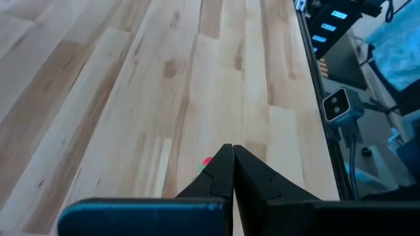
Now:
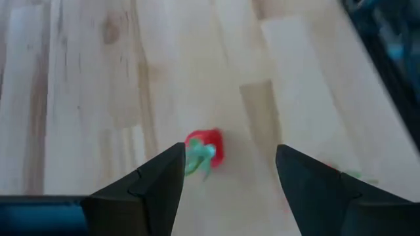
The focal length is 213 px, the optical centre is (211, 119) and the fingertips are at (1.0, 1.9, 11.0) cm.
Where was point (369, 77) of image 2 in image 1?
[327, 168]
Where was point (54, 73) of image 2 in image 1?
[121, 80]
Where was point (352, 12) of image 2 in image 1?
[325, 124]
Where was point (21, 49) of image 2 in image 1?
[104, 54]
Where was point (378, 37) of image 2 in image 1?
[338, 144]
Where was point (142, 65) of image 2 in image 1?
[184, 99]
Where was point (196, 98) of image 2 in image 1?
[215, 136]
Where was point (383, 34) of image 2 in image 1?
[340, 145]
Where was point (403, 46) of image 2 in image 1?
[350, 158]
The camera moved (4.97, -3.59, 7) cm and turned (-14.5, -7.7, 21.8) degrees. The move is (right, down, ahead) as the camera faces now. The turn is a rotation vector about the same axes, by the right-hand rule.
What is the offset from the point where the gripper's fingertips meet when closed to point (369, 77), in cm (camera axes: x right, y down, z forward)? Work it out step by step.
Same point in image 1: (327, 168)
Lens distortion: small
Corrected for the turn = (327, 168) rotated by (14.5, 7.7, -21.8) degrees = (367, 60)
Parallax in y = 60 - 77 = -17 px
Pixels from centre = 60 - 119 = -59 px
Depth = (focal length × move down - pixels from centre × move ahead) / parallax = (213 × (-3.59) - (-59) × 7) / (-17) = (-764.67 - (-413)) / (-17) = -351.67 / (-17) = 20.7 cm
Right of the camera ≈ 15.6 cm
Down from the camera ≈ -4.2 cm
From the fingertips = (right, down, depth) - fingertips = (15.6, -4.2, 20.7) - (1.0, 1.9, 11.0) = (14.6, -6.1, 9.7) cm
If I closed now, would that point be between the fingertips? no
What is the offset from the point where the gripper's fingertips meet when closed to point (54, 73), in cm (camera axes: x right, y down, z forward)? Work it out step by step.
Same point in image 1: (121, 80)
Lens distortion: small
Corrected for the turn = (121, 80) rotated by (14.5, 7.7, -21.8) degrees = (130, 58)
Parallax in x = 130 - 54 = 76 px
Pixels from centre = 130 - 211 = -81 px
Depth = (focal length × move right - pixels from centre × move ahead) / parallax = (213 × 4.97 - (-81) × 7) / 76 = (1058.61 - (-567)) / 76 = 1625.61 / 76 = 21.4 cm
Right of the camera = (x - centre x) × depth / focal length = (54 - 211) × 21.4 / 213 = -15.8 cm
Down from the camera = (y - centre y) × depth / focal length = (73 - 119) × 21.4 / 213 = -4.6 cm
From the fingertips = (right, down, depth) - fingertips = (-15.8, -4.6, 21.4) - (1.0, 1.9, 11.0) = (-16.8, -6.5, 10.4) cm
If I closed now, would that point be between the fingertips? no
